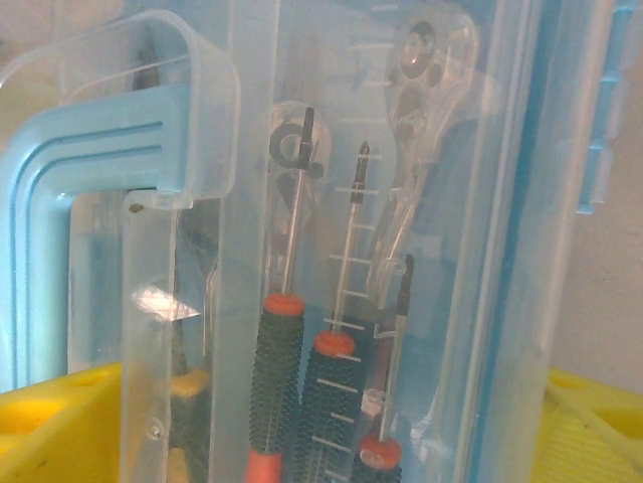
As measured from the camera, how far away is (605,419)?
71 mm

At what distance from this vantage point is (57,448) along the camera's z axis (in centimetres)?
6.1

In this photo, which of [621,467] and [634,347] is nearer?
[621,467]

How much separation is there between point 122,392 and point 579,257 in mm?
160

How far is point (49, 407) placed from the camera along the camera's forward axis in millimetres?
72

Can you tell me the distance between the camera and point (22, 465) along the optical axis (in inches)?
2.15

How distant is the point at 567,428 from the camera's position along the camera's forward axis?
2.64 inches

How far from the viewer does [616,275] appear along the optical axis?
14.8cm

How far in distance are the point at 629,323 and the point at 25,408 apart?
187mm

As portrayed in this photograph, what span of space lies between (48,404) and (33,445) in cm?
1.5

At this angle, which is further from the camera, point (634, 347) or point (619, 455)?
point (634, 347)

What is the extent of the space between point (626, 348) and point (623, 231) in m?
0.045

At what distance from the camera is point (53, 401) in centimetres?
7.2

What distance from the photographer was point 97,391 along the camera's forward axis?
74 millimetres

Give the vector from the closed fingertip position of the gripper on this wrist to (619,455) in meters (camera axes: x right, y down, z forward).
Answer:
(0.042, -0.003, -0.037)

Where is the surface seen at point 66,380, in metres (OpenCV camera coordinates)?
(-0.052, 0.028, 0.080)

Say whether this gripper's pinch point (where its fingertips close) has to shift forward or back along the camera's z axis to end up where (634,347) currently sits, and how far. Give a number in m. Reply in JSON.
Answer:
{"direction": "forward", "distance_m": 0.054}

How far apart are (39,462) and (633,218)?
0.184m

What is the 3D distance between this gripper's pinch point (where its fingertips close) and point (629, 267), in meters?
0.128

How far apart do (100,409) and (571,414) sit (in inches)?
3.29

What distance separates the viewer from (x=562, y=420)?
0.068 metres

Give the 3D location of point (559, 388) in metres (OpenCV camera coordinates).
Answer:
(0.046, 0.028, 0.075)

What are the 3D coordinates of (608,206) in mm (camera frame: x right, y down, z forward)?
(109, -13, 147)
